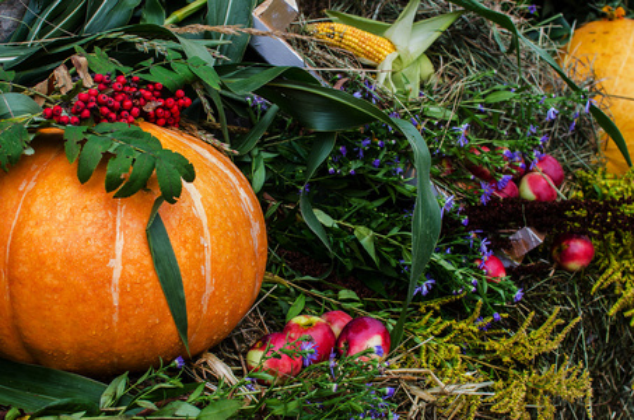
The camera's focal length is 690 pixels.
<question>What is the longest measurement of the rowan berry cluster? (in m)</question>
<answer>0.154 metres, roughly.</answer>
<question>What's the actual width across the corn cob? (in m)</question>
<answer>0.036 metres, roughly.</answer>
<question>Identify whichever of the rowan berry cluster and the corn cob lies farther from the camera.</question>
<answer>The corn cob is deeper.</answer>
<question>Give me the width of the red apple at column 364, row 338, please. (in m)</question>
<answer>0.060 metres or so.</answer>
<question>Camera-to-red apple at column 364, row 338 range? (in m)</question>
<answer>The camera is 0.796 metres from the red apple at column 364, row 338.</answer>
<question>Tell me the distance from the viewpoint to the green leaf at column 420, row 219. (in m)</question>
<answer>0.749 metres or so.</answer>
